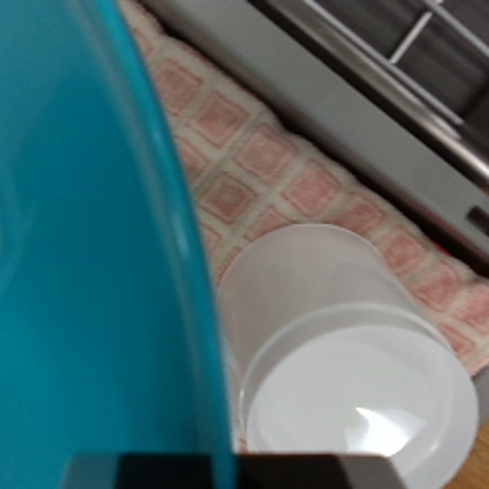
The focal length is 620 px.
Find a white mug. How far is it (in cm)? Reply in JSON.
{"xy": [353, 353], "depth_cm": 17.8}
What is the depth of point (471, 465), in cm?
40.3
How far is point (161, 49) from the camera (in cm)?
21.6
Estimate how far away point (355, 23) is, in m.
0.278
